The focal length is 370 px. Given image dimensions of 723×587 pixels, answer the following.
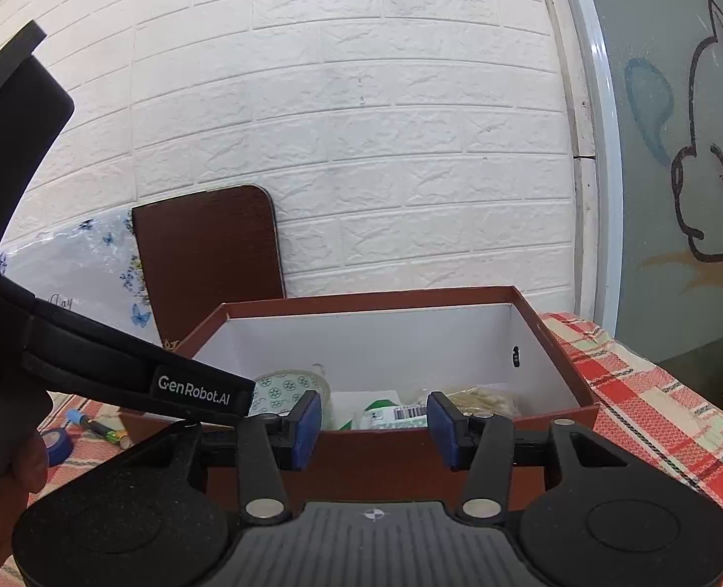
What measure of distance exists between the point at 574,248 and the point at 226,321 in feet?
1.88

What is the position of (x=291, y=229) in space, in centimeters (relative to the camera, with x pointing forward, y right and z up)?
(52.5, -10.1, 9.2)

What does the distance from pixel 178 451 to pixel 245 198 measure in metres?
0.46

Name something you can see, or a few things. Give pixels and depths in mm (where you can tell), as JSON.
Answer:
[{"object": "plaid cloth", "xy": [670, 409], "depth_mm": 250}, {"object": "blue tape", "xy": [56, 445]}]

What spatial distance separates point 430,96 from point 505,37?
0.19m

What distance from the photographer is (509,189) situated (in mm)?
541

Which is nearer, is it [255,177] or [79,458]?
[79,458]

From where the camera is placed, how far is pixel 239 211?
488 mm

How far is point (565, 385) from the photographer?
203mm

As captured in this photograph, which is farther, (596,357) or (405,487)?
(596,357)

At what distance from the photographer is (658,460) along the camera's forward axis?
0.20 metres

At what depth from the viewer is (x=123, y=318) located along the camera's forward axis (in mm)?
499

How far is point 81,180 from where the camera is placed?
0.46m

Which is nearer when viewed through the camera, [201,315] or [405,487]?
[405,487]

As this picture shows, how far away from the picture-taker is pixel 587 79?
47.6 centimetres

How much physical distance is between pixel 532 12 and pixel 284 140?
496mm

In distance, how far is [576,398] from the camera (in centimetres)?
18.6

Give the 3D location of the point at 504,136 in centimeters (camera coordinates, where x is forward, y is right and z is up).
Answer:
(51.9, 22.4, 25.2)
